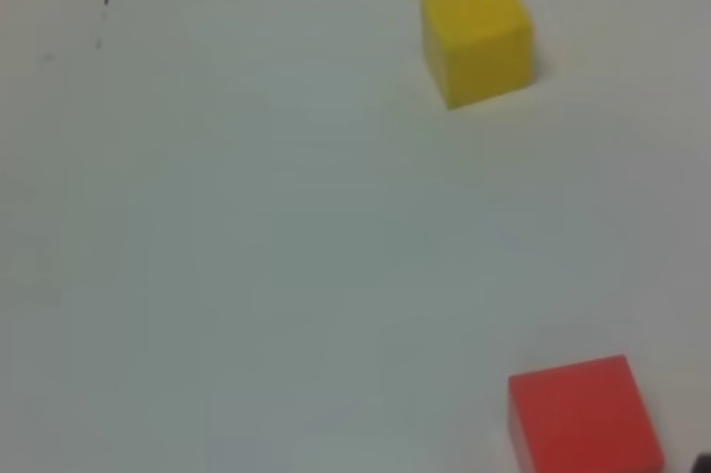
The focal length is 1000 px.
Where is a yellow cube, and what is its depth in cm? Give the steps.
Location: (477, 20)
Endpoints: (425, 55), (529, 23)
Size in pixels = √((529 - 425)² + (55 - 23)²) = 109 px
True size ≈ 4.8 cm
Depth = focal length × true size / size in pixels = 1000 × 4.8 / 109 = 44.0 cm
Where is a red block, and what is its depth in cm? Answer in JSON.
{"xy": [579, 422], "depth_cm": 31.1}
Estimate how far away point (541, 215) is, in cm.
39.9
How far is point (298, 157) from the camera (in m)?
0.44
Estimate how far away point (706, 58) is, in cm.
43.4
